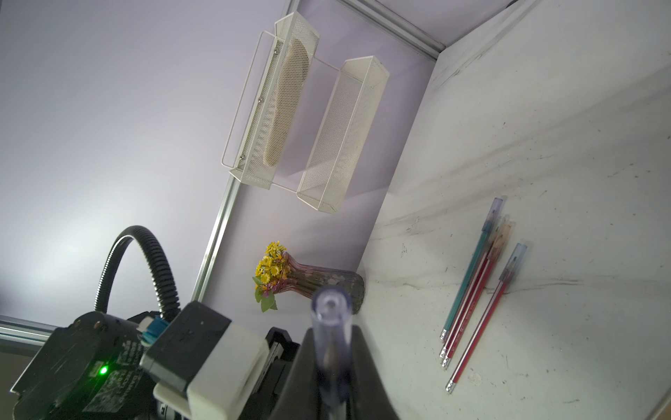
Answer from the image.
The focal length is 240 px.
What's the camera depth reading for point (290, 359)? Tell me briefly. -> Roughly 19.3 centimeters from the viewpoint.
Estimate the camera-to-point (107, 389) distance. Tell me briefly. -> About 14.2 centimeters from the camera.
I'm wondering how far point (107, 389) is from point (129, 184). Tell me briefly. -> The distance is about 58.4 centimeters.
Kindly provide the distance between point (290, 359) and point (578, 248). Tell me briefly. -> 28.8 centimeters or so.
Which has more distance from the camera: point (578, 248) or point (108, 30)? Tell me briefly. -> I think point (108, 30).
